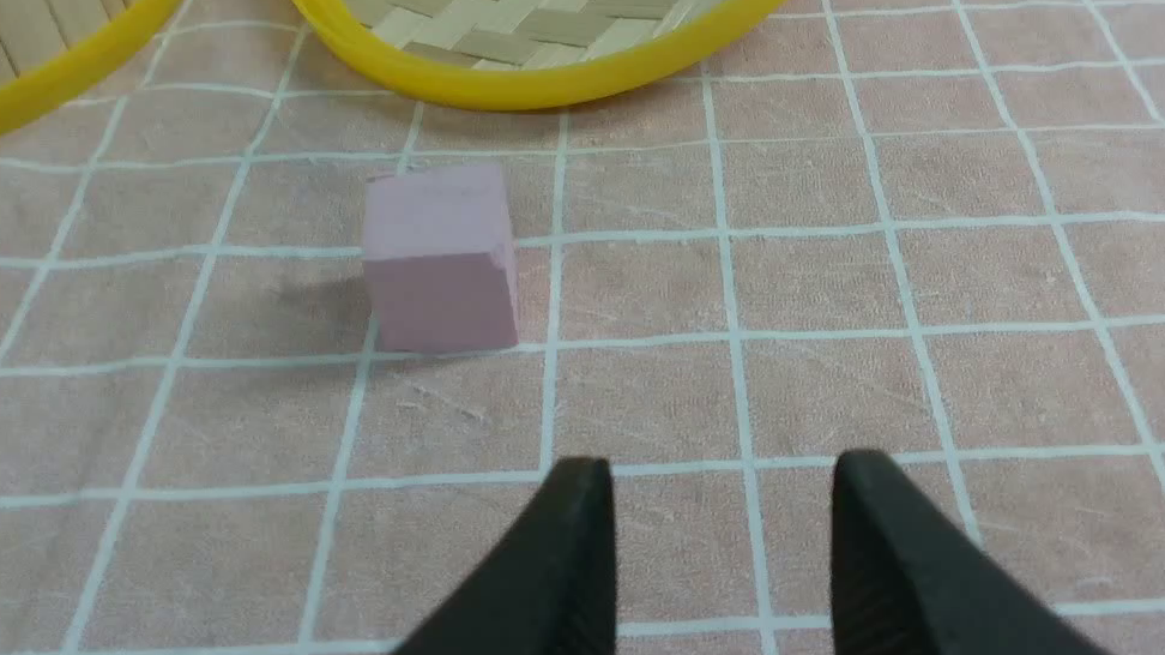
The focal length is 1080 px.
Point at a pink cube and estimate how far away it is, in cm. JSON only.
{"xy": [440, 258], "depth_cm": 26.4}
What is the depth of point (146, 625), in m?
0.23
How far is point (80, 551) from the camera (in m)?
0.25
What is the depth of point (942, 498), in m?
0.25
